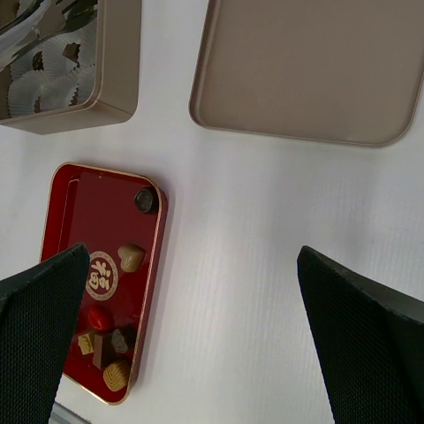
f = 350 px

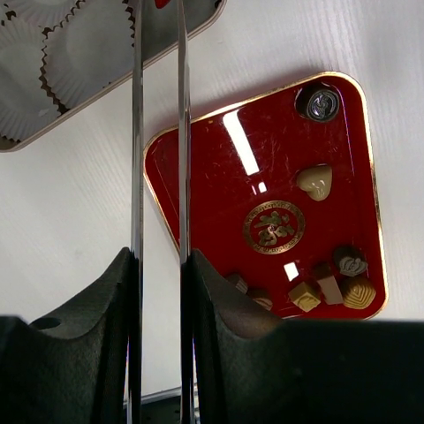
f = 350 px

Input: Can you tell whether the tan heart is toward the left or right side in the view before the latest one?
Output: Left
